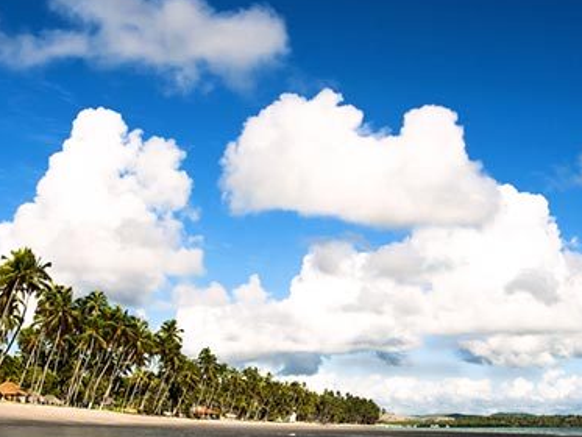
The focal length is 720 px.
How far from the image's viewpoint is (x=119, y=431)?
199 feet

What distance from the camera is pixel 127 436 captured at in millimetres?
53089

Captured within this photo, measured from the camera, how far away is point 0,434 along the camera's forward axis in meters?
40.9

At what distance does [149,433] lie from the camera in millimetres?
61031

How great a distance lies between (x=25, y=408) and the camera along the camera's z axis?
73.6m

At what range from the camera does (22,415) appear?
63.8 meters
